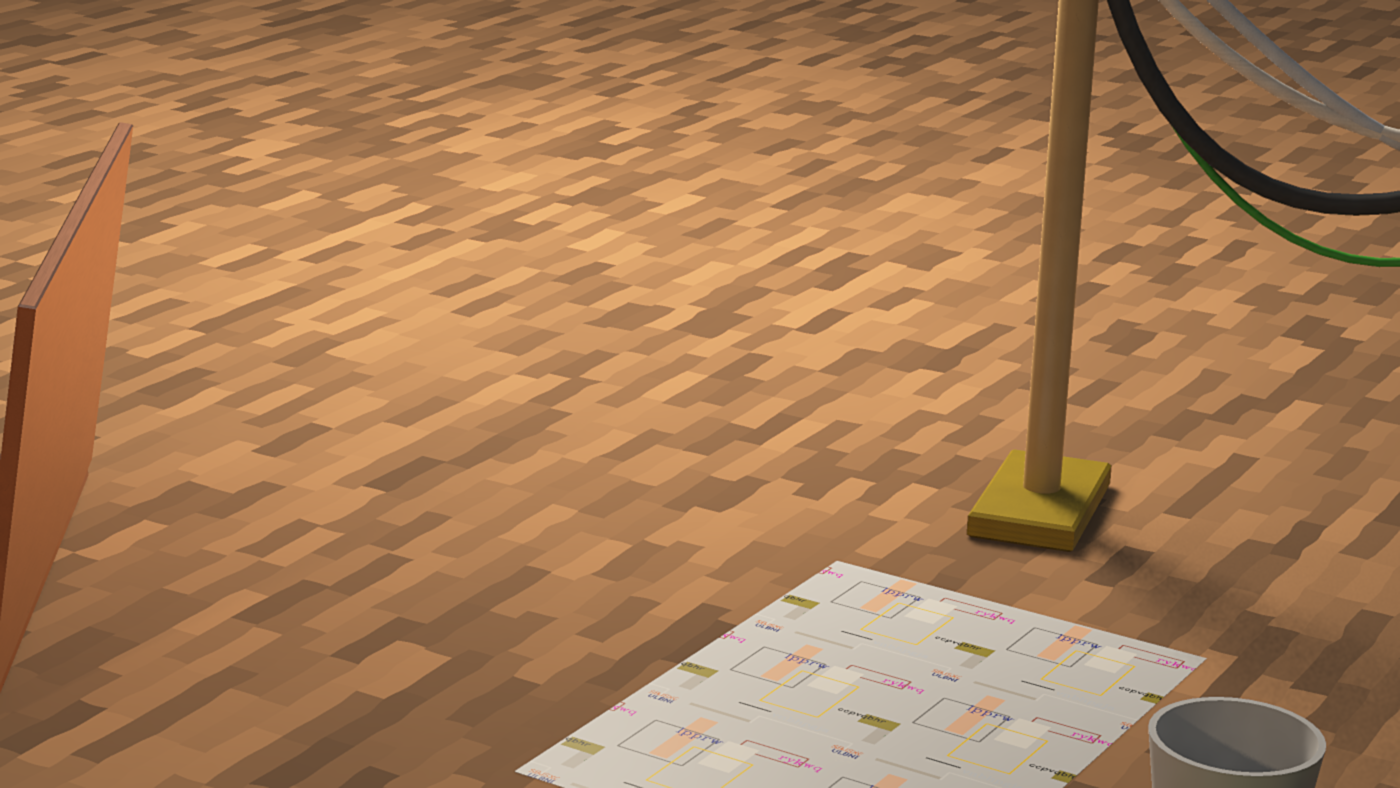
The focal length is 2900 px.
distance camera to the spot at pixel (x=1163, y=0) (feet) = 4.9
the spot at pixel (x=686, y=187) depth (from camera) (feet) = 7.3
the spot at pixel (x=933, y=463) distance to camera (feet) = 5.5
